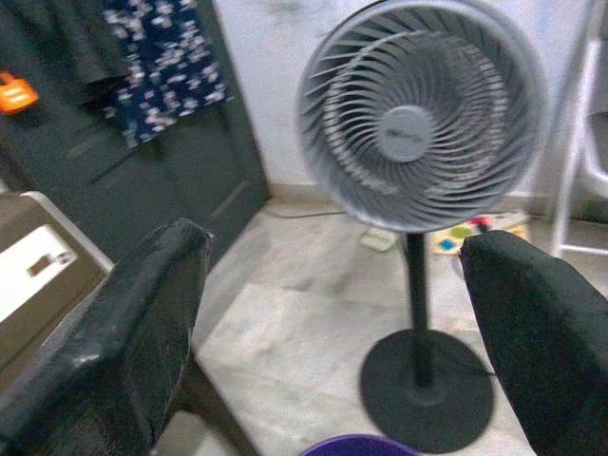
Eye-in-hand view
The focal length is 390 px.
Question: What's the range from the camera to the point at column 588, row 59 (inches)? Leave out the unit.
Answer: 33.3

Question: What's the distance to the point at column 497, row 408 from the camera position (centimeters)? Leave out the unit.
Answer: 79.6

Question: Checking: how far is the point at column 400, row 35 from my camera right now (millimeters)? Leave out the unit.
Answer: 387

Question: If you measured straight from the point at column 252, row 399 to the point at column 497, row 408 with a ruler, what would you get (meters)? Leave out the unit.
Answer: 0.540

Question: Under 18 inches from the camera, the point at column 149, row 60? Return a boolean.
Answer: False

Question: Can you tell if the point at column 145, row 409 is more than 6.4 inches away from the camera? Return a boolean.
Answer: False

